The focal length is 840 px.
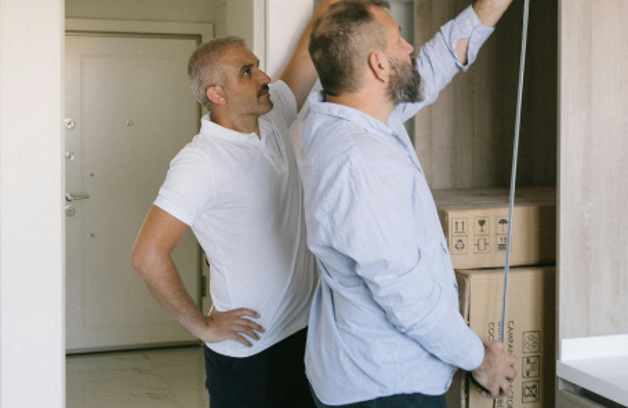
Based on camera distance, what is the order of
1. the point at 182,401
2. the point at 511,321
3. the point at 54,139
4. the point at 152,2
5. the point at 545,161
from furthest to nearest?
the point at 152,2, the point at 182,401, the point at 54,139, the point at 545,161, the point at 511,321

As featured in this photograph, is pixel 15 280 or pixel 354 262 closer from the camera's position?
pixel 354 262

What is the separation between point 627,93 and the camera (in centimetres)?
195

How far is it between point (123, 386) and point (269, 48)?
2.98 metres

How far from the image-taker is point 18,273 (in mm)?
3514

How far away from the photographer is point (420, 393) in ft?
5.73

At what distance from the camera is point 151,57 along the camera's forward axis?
572cm

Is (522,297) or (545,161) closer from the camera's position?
(522,297)

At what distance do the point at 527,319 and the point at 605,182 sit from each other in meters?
0.41

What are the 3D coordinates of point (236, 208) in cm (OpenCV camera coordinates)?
(-20, 1, 223)

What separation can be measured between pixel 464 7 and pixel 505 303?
1.17 metres

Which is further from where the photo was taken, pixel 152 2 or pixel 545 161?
pixel 152 2

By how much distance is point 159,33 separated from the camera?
569 cm

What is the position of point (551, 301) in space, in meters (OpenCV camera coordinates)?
(0.61, 0.25, 2.13)

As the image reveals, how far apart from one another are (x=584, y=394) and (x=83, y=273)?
427 cm

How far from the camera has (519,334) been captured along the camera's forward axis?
83.0 inches

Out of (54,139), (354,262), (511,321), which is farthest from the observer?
(54,139)

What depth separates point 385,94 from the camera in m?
1.78

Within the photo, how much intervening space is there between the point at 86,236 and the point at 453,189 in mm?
3479

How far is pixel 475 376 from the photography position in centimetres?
189

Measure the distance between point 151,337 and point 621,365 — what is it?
4.39 metres

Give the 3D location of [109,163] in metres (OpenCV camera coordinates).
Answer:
(-1.37, -0.28, 5.69)

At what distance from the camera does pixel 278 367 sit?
231 centimetres
